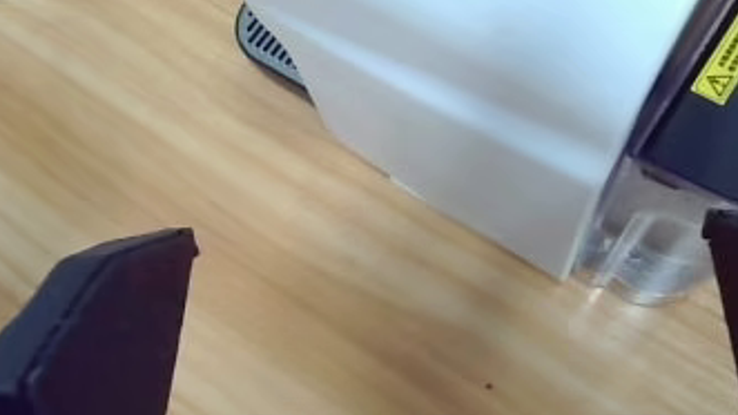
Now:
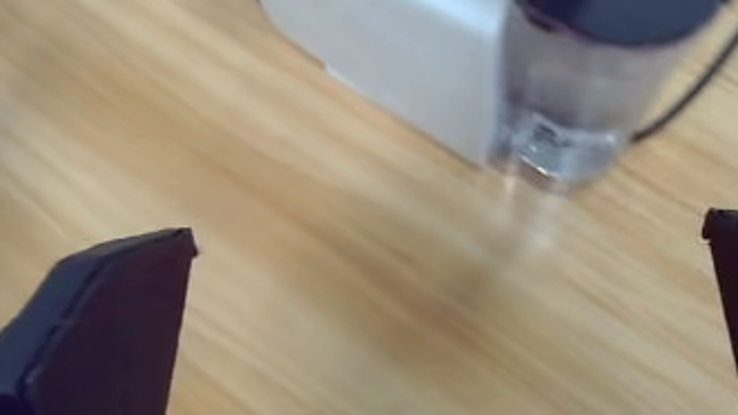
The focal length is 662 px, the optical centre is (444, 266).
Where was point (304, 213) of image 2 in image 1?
[374, 336]
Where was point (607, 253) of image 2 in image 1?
[707, 370]
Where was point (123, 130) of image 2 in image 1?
hidden
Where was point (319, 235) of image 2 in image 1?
[392, 361]
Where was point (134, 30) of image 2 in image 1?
[187, 144]
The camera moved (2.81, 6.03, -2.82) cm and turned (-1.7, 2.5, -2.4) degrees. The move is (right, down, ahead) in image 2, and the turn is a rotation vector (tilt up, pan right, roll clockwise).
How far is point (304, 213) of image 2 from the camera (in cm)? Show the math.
Same point in image 1: (374, 336)
Lens distortion: small
With the camera's turn undone = (374, 336) rotated by (1.7, -2.5, 2.4) degrees = (342, 313)
Shift in y = 313 - 213 = 100 px
Pixels from centre = 313 - 266 = 47 px
Depth = (focal length · move down - pixels from centre · move ahead) / shift = (662 · 6.03 - 47 · (-2.82)) / 100 = (3991.86 - (-132.54)) / 100 = 4124.4 / 100 = 41.2 cm
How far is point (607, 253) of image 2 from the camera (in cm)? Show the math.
Same point in image 1: (707, 370)
Lens distortion: small
With the camera's turn undone = (707, 370) rotated by (1.7, -2.5, 2.4) degrees = (669, 359)
Shift in y = 359 - 253 = 106 px
Pixels from centre = 359 - 266 = 93 px
Depth = (focal length · move down - pixels from centre · move ahead) / shift = (662 · 6.03 - 93 · (-2.82)) / 106 = (3991.86 - (-262.26)) / 106 = 4254.12 / 106 = 40.1 cm
